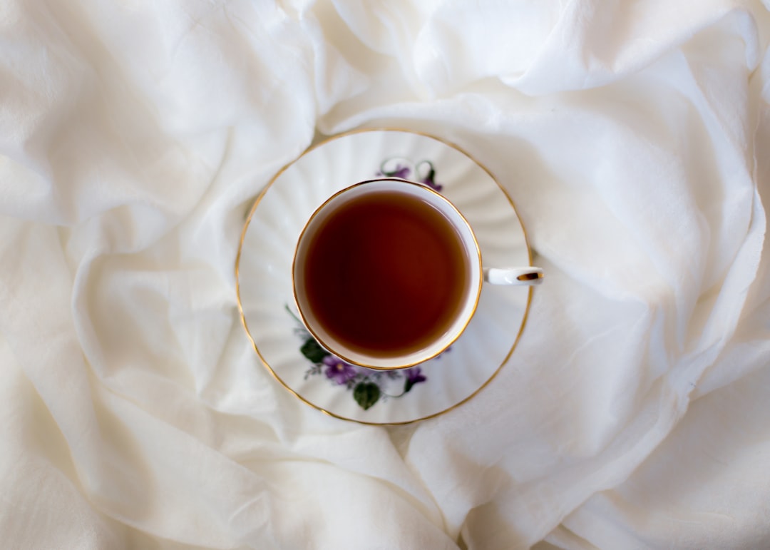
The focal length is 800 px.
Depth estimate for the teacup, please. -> 37.3 cm.
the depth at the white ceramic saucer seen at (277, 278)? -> 38.1 cm or so.
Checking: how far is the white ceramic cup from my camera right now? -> About 35.8 cm.
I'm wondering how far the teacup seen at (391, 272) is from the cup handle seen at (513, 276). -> It's about 6.8 cm.
